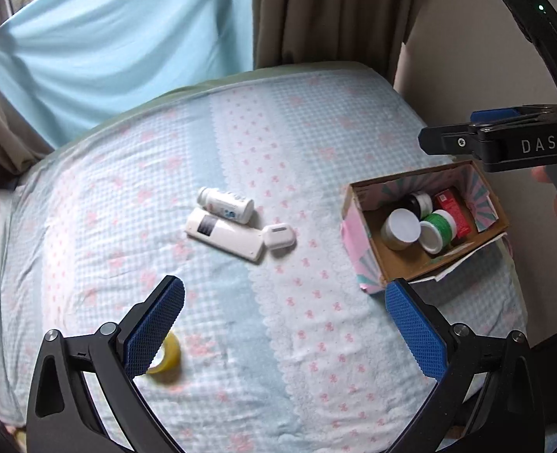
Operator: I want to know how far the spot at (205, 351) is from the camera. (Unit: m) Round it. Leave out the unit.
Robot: 0.36
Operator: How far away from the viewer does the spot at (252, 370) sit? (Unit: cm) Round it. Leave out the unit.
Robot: 34
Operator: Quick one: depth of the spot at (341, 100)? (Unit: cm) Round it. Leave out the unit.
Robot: 59
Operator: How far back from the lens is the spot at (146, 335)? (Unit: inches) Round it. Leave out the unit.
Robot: 3
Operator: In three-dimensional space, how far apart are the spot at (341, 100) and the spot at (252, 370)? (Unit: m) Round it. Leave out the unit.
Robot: 0.68
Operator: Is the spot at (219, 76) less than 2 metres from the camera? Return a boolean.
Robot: True
